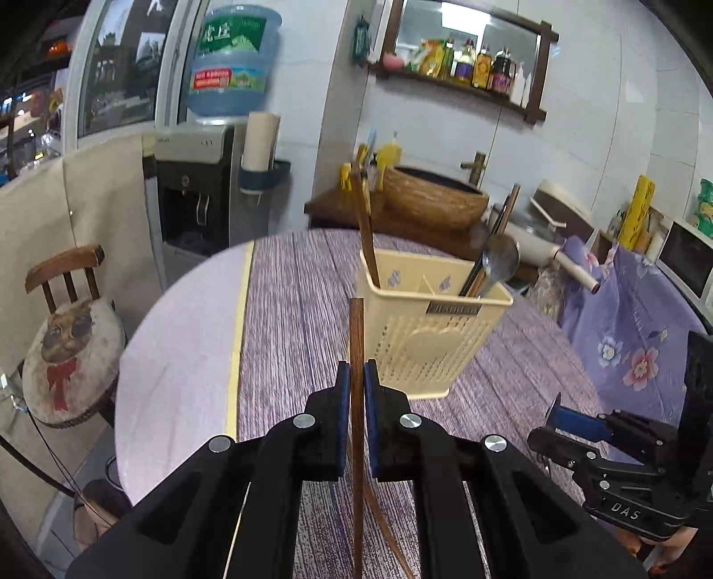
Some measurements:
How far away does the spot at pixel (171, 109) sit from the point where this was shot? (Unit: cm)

The camera sees the spot at pixel (171, 109) at a depth of 61.3 cm.

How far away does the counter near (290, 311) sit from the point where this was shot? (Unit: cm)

The camera sees the counter near (290, 311) at a depth of 39.6 cm.

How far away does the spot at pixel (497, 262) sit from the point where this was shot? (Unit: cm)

The camera sees the spot at pixel (497, 262) at a depth of 24.3 cm.

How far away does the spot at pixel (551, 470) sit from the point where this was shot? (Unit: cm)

The camera sees the spot at pixel (551, 470) at a depth of 22.9 cm.

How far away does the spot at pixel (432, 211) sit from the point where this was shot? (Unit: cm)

The camera sees the spot at pixel (432, 211) at a depth of 78.1 cm.

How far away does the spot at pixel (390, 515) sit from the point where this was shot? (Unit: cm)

The camera sees the spot at pixel (390, 515) at a depth of 19.2 cm.

